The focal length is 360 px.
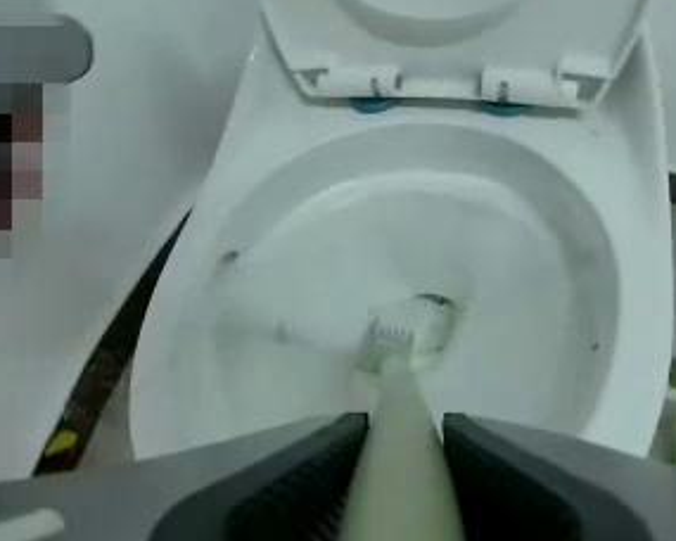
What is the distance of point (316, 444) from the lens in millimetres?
94

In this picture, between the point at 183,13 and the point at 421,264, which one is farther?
the point at 183,13

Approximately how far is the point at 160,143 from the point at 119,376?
520 millimetres

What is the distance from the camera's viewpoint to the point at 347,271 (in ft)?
1.22

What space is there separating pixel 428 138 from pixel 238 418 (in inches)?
12.07

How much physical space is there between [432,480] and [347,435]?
0.092 ft

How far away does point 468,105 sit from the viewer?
0.31 meters

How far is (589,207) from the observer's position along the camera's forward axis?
0.22 metres

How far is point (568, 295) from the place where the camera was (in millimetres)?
257

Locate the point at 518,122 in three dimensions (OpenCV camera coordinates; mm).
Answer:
(163, -136, 283)

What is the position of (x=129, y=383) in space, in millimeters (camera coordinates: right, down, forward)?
(-448, 241, 725)

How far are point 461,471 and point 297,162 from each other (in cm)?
30.9

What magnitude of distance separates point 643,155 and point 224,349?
0.38 m

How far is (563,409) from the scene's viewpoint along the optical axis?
0.687 ft

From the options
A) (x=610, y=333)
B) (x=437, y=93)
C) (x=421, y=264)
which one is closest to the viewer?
(x=610, y=333)

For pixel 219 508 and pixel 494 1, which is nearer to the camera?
pixel 219 508

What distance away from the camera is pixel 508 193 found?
0.32 meters

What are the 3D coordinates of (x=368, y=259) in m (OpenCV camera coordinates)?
(0.032, -0.011, 0.373)

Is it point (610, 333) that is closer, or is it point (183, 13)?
point (610, 333)

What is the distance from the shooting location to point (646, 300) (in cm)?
16.9

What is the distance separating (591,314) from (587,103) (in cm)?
18.2

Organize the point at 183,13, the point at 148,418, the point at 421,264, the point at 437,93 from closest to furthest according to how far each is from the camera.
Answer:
the point at 148,418 < the point at 437,93 < the point at 421,264 < the point at 183,13

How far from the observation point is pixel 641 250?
183 mm
